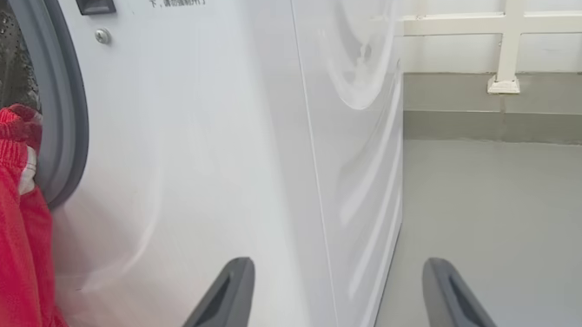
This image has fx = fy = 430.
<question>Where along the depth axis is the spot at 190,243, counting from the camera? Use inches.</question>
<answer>Roughly 11.1 in from the viewpoint.</answer>
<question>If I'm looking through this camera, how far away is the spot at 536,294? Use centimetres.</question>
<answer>It's roughly 54.7 cm from the lens.</answer>
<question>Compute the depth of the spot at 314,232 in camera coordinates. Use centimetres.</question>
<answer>The depth is 28.4 cm.</answer>
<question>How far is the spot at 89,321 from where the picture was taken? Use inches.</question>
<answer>Around 15.6 in.</answer>
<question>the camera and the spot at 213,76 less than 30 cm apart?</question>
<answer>yes</answer>
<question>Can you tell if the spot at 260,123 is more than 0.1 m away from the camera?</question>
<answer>yes</answer>
